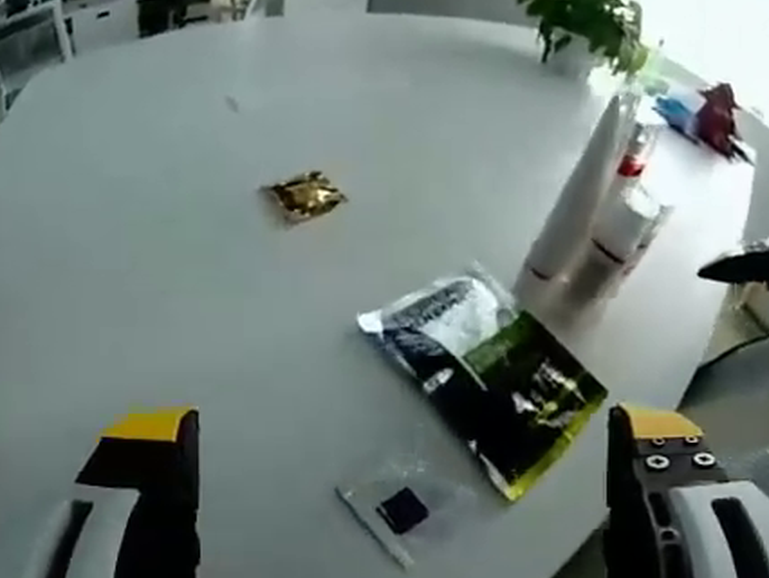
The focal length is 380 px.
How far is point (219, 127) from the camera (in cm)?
43.3
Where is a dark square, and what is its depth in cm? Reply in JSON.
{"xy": [403, 503], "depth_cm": 17.7}
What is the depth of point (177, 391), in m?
0.200
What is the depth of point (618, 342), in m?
0.281
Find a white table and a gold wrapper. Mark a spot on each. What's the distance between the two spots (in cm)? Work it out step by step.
White table: pixel (118, 223), depth ~ 29.0 cm
Gold wrapper: pixel (302, 194), depth ~ 35.3 cm
Offset across the image ~ 17.4 cm
Depth offset = 35.3 - 29.0 = 6.3 cm
Total distance = sqrt(offset across the image**2 + depth offset**2) = sqrt(17.4**2 + 6.3**2) = 18.5 cm
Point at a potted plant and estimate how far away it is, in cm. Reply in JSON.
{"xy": [583, 9], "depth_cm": 76.1}
